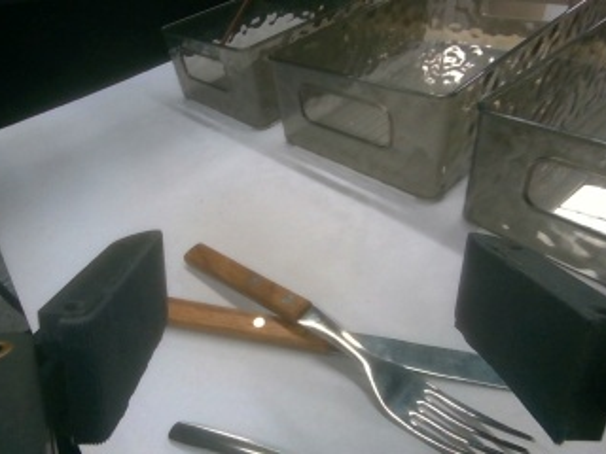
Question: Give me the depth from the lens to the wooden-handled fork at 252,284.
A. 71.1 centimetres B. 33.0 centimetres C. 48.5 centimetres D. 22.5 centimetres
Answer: D. 22.5 centimetres

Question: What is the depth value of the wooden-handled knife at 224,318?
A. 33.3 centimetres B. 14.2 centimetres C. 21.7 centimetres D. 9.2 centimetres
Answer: C. 21.7 centimetres

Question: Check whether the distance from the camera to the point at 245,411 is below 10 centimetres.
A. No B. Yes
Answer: A. No

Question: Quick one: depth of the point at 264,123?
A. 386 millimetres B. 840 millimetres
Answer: A. 386 millimetres

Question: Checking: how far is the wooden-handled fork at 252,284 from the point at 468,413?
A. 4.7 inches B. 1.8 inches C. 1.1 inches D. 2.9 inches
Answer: A. 4.7 inches

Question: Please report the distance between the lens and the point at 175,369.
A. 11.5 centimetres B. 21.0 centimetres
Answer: B. 21.0 centimetres

